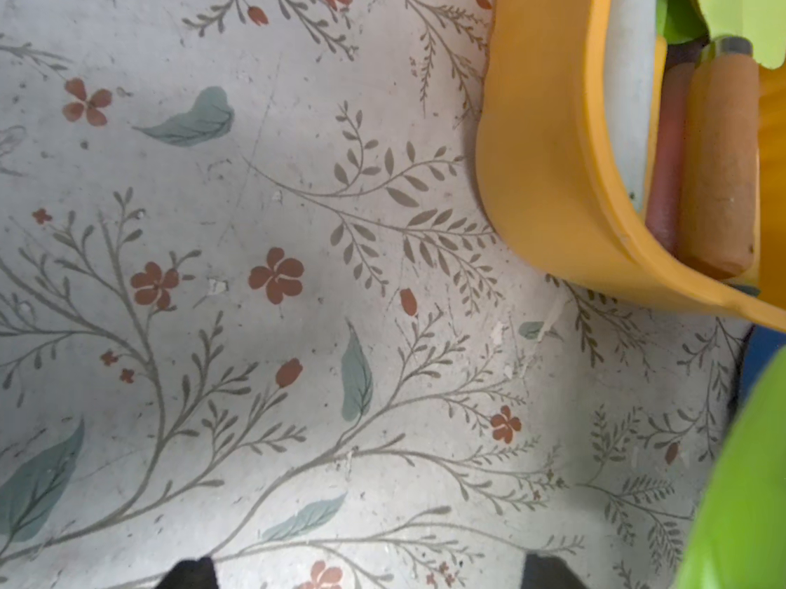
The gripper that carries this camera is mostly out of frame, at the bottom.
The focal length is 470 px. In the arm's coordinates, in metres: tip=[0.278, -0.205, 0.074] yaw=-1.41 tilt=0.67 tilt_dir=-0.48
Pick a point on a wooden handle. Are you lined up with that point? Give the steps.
Wooden handle: pixel (716, 232)
Going straight down, the gripper lands at: (281, 495)
Error right in the picture ≈ 0.140 m
Error up in the picture ≈ 0.081 m
Picture right, in the arm's axes = (cos(yaw), sin(yaw)) = (cos(-1.41), sin(-1.41)) = (0.160, -0.987)
Picture up, in the arm's axes = (-sin(yaw), cos(yaw)) = (0.987, 0.160)
Move = error right × picture right + error up × picture up = 0.140 × (0.160, -0.987) + 0.081 × (0.987, 0.160) = (0.102, -0.125) m
New position = tip + move = (0.278, -0.205) + (0.102, -0.125) = (0.380, -0.330) m
Length of the move = √(0.102² + (-0.125)²) = 0.161 m
Lined up (within 0.02 m)? 0.161 ≥ 0.02, so no
